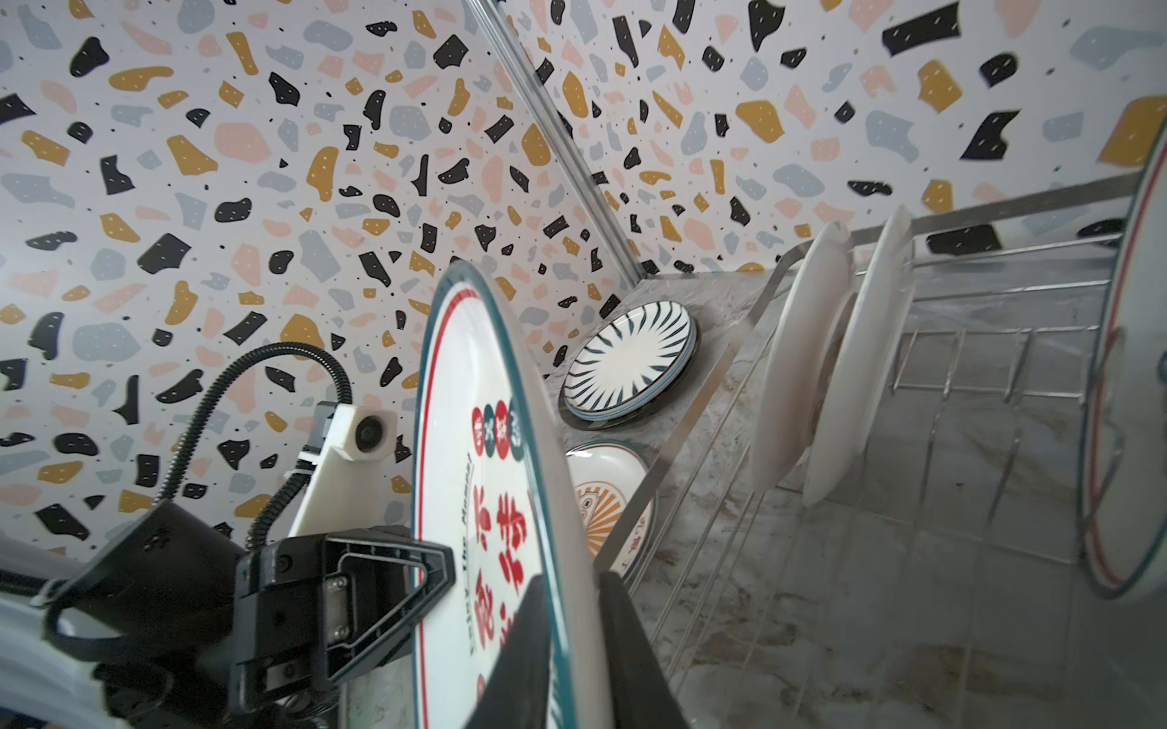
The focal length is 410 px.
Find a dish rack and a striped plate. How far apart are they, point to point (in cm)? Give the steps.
Dish rack: at (905, 603), depth ≈ 24.2 cm
Striped plate: at (634, 358), depth ≈ 56.8 cm
Difference in the image plane ≈ 18.0 cm
Depth difference = 56.8 - 24.2 = 32.6 cm
Straight-line distance = √(difference in the image plane² + depth difference²) = √(18.0² + 32.6²) = 37.2 cm
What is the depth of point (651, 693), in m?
0.061
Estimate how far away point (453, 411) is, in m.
0.183
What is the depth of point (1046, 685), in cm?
19.2
